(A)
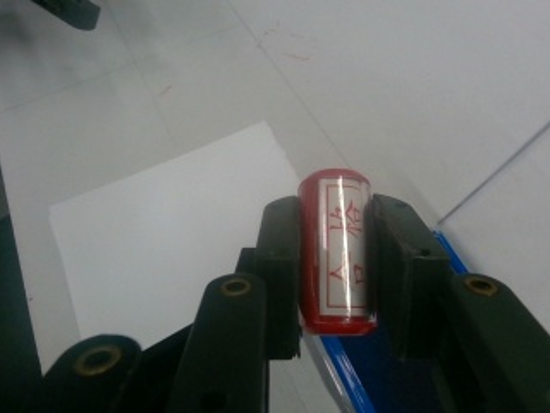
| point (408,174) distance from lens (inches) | 9.0 |
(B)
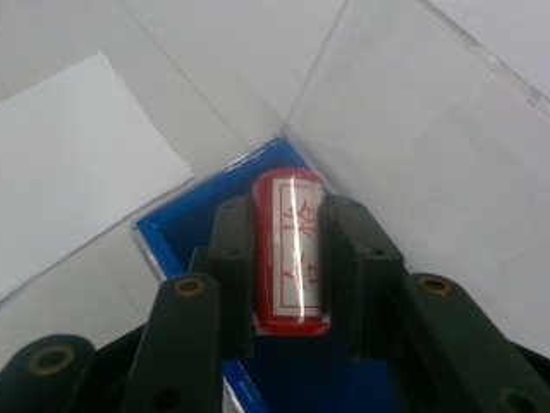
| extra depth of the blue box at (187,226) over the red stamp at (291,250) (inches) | 3.0 |
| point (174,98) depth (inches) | 8.4 |
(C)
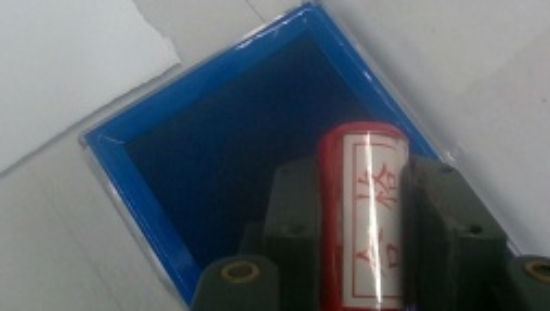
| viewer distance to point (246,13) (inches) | 6.7 |
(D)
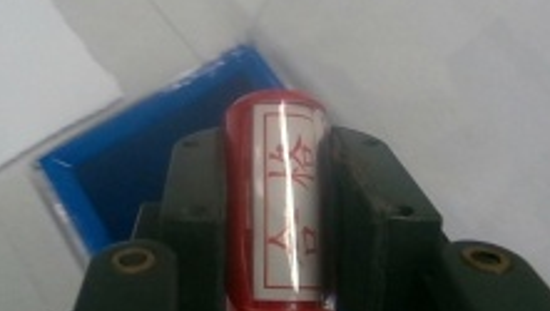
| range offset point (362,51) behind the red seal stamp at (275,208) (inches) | 4.8 |
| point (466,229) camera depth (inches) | 7.4 |
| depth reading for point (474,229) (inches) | 7.5 |
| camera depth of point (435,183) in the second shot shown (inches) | 7.7 |
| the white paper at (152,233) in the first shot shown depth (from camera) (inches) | 8.8 |
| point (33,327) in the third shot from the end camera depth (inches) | 6.4 |
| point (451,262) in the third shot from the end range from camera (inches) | 7.1 |
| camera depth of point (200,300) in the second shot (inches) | 2.6 |
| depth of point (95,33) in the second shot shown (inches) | 9.2 |
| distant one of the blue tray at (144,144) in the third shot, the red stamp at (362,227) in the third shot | blue tray |
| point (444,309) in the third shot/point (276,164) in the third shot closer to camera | point (444,309) in the third shot |
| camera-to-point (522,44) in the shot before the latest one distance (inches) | 6.4 |
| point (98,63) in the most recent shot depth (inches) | 7.9 |
